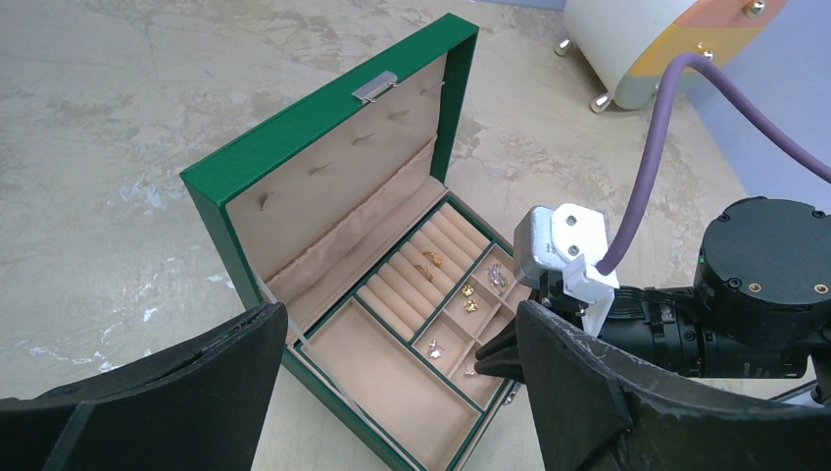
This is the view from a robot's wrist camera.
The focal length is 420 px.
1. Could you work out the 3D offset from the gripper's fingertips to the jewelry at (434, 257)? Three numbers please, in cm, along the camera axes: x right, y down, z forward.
(2.0, -0.8, 25.2)
